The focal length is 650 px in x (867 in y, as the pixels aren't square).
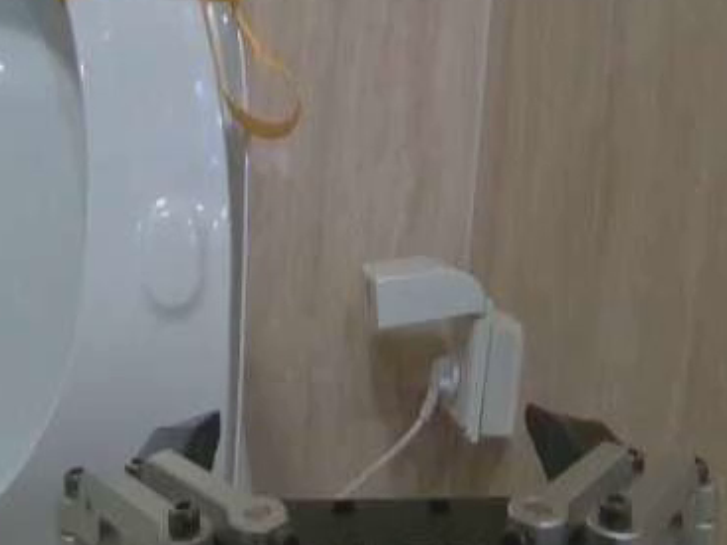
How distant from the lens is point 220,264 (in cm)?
35.4

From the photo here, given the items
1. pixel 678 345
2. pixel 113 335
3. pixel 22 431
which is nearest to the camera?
pixel 113 335

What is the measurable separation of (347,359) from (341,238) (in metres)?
0.102

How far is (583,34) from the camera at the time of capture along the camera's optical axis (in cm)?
63.2

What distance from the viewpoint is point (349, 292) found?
0.721 meters

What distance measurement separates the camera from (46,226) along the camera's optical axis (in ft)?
1.356

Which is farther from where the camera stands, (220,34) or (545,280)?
(545,280)

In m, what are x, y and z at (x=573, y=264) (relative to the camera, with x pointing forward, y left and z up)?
(0.617, -0.202, 0.006)

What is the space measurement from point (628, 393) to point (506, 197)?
0.274 meters

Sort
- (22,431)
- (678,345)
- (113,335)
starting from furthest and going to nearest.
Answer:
(678,345)
(22,431)
(113,335)

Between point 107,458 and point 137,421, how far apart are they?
0.070 ft

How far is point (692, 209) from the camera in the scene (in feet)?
1.540

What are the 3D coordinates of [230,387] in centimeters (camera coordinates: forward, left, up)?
(35.9, 7.5, -4.8)

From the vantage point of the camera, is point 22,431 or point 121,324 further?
point 22,431

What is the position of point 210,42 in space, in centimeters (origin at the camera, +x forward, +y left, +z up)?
(36.3, 8.8, 10.0)

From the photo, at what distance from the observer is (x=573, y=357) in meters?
0.603

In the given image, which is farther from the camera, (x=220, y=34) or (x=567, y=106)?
(x=567, y=106)

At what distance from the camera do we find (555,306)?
2.092 ft

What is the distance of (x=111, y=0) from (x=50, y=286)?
148 mm

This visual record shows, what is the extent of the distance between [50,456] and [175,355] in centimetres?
7.4

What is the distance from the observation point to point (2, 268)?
0.407m

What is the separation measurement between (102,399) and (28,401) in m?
0.103

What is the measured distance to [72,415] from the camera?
33.4 cm
